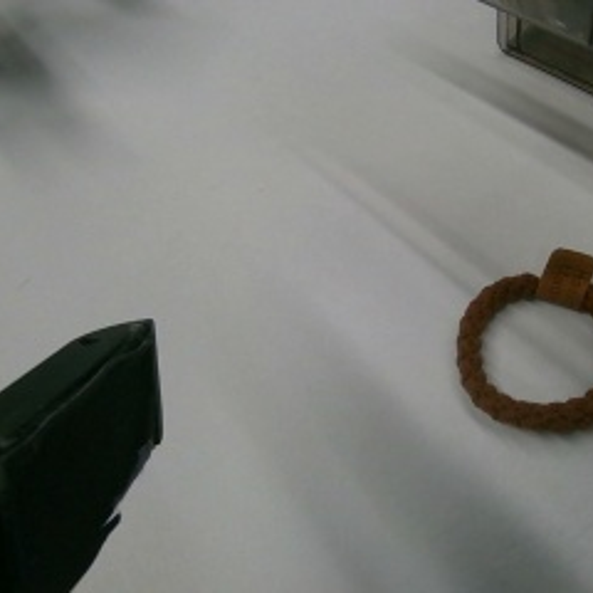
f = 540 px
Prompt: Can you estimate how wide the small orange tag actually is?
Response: About 0.5 inches.

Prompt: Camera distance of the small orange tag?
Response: About 6.5 inches.

